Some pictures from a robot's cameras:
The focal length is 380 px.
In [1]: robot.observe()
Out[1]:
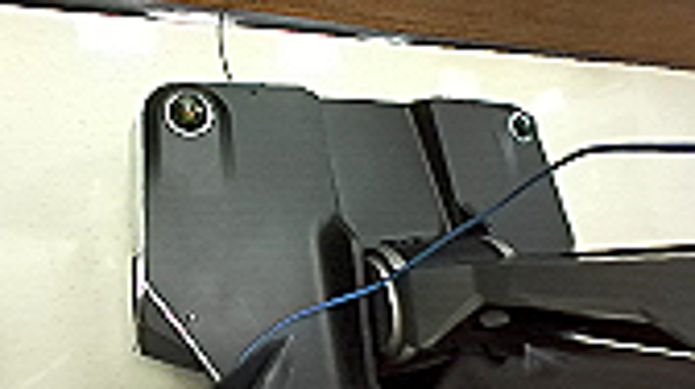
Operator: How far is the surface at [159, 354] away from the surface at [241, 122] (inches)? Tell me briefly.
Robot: Around 11.2 in, point to point.
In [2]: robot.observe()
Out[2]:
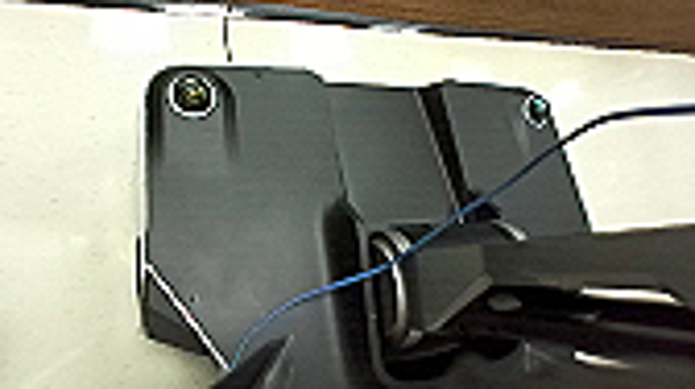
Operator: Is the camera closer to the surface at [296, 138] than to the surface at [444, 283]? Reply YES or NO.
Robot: NO
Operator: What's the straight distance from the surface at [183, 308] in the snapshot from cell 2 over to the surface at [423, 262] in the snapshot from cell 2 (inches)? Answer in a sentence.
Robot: It comes to 9.8 in.
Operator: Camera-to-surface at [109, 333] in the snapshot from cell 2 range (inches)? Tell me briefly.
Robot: Somewhere near 24.6 in.
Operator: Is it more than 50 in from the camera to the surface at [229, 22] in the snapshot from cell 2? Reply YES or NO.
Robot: NO
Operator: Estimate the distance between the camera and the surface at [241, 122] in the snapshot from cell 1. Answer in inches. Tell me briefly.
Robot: 18.9 in or so.
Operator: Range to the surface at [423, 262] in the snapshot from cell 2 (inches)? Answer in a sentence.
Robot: The camera is 14.0 in from the surface at [423, 262] in the snapshot from cell 2.
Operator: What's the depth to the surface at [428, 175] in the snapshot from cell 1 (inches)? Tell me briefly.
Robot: Roughly 23.8 in.
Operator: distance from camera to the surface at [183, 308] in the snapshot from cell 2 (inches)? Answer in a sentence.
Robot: The surface at [183, 308] in the snapshot from cell 2 sits about 15.3 in away.
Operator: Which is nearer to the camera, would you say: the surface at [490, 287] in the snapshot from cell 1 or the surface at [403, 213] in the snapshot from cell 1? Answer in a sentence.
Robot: It looks like the surface at [490, 287] in the snapshot from cell 1 is nearer.
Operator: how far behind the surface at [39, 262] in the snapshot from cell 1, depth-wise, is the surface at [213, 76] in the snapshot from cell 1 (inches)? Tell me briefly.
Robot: Just about 5.9 in.
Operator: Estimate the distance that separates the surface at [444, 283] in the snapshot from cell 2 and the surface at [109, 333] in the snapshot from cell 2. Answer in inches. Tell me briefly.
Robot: Roughly 23.0 in.
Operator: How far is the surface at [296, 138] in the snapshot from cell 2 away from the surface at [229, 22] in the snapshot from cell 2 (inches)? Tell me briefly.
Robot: Roughly 18.6 in in a straight line.
